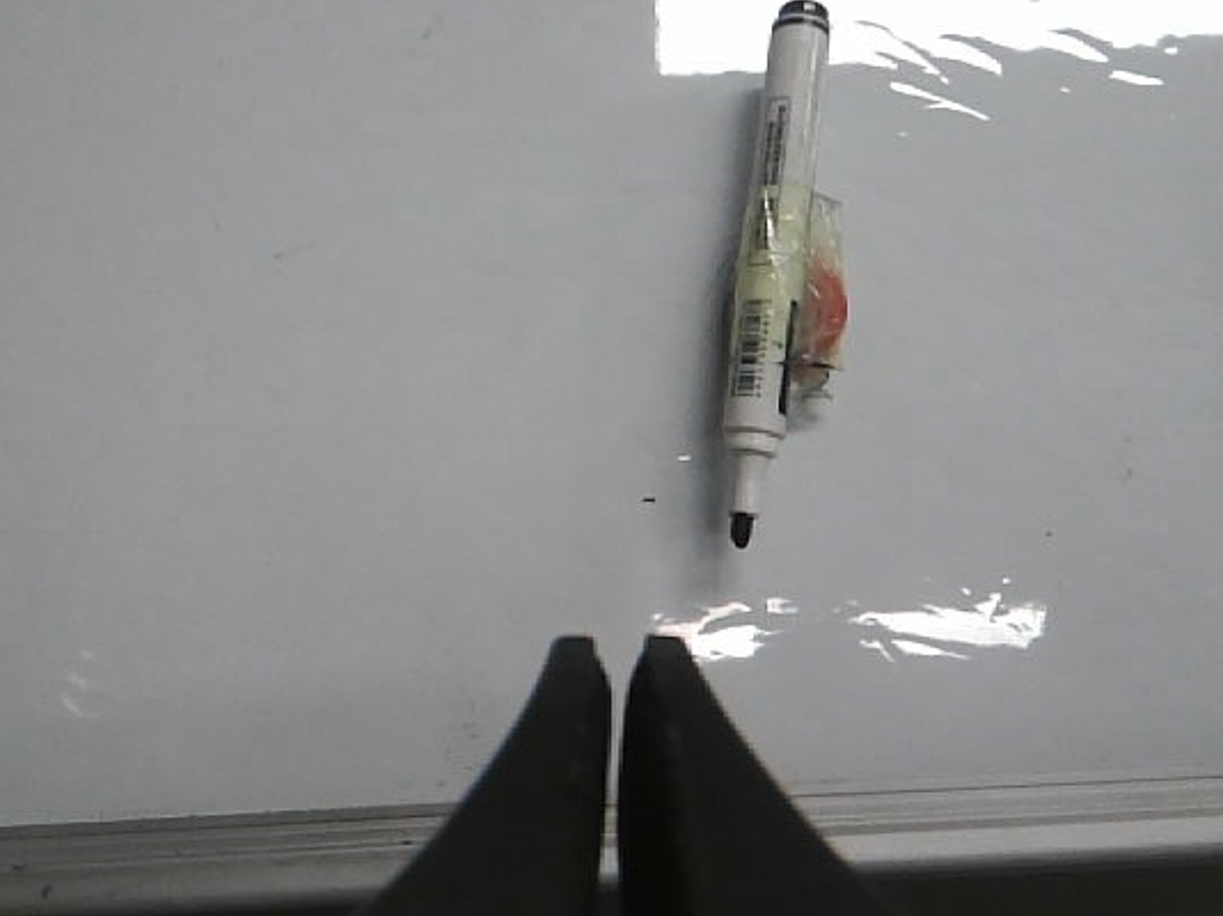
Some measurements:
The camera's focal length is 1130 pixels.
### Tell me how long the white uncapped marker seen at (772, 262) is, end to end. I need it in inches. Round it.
Approx. 5 in.

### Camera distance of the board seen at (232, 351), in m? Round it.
Approx. 0.28 m.

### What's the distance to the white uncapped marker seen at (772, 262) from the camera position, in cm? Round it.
Approx. 26 cm.

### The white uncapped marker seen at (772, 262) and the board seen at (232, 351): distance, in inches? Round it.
Approx. 5 in.

